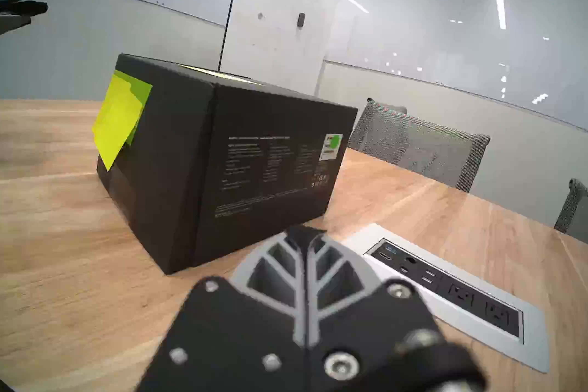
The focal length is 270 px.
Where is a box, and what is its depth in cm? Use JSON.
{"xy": [230, 160], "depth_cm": 20.7}
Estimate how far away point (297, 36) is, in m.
2.440
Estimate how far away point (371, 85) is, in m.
2.708
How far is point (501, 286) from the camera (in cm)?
29.7
